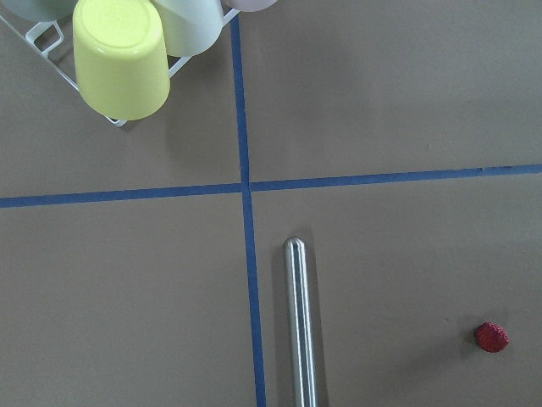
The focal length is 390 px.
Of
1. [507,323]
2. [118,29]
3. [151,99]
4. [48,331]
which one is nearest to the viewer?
[118,29]

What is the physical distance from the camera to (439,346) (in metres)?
0.424

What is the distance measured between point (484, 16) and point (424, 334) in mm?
368

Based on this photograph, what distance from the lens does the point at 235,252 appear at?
414 millimetres

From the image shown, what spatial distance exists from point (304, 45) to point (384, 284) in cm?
27.5

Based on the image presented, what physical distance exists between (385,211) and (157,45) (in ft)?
0.920

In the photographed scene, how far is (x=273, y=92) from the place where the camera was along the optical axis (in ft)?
1.407

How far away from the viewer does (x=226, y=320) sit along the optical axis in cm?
40.8

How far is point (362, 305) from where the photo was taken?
0.420m

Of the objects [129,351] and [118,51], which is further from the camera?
[129,351]

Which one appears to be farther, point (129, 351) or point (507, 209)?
point (507, 209)

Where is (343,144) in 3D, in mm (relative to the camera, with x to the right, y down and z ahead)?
(79, -67, 431)

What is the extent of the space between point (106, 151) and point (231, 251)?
0.167 m

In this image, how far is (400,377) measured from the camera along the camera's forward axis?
41.8 centimetres

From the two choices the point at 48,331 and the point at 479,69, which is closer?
the point at 48,331

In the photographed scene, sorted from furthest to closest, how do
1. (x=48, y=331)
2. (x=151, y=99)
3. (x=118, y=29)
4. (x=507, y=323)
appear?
(x=507, y=323) > (x=48, y=331) > (x=151, y=99) > (x=118, y=29)

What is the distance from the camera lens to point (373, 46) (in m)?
0.442

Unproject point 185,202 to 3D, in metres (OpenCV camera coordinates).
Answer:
(-0.091, -0.004, 0.413)

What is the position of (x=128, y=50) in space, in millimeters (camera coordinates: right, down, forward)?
(-98, -107, 270)

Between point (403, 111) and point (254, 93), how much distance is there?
6.56 inches

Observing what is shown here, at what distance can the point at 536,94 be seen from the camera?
17.83 inches

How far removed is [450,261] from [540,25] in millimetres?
300

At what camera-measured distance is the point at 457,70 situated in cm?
44.7
